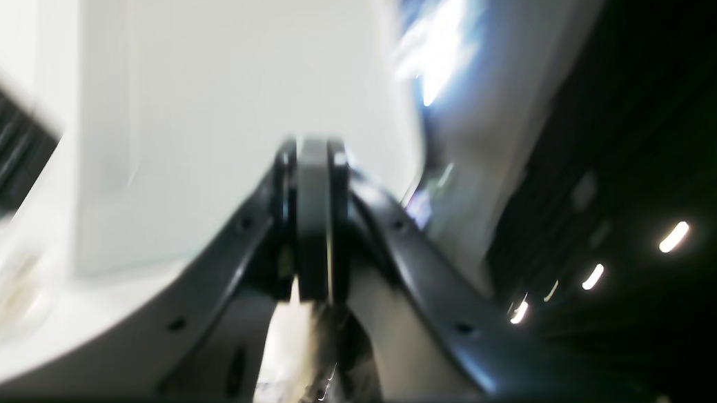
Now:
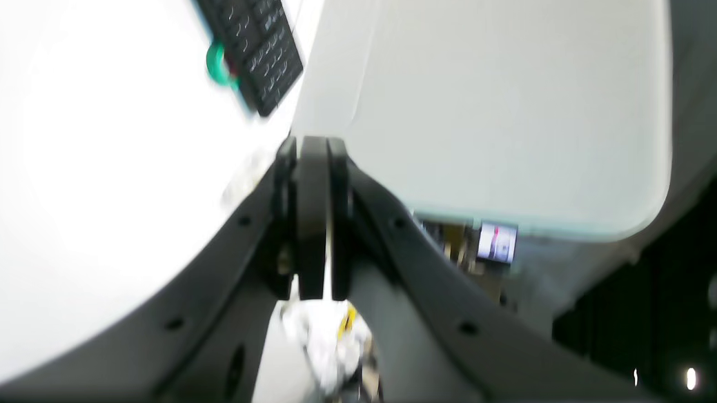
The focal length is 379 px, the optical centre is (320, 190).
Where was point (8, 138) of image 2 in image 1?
out of view
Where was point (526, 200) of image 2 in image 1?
hidden
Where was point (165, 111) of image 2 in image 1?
out of view
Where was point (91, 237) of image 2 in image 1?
out of view
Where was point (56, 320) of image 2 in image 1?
out of view
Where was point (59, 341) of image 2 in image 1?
out of view
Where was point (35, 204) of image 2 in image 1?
out of view
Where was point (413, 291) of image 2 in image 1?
on the gripper
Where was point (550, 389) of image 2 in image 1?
on the gripper
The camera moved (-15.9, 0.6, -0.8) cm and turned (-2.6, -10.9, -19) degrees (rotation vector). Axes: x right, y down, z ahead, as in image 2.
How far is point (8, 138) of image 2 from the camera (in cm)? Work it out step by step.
Same point in image 1: out of view, so can't triangulate
Depth by eye ≈ 25.3 cm
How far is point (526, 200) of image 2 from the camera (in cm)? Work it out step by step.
Same point in image 1: hidden, so can't triangulate
Depth by eye ≈ 41.7 cm
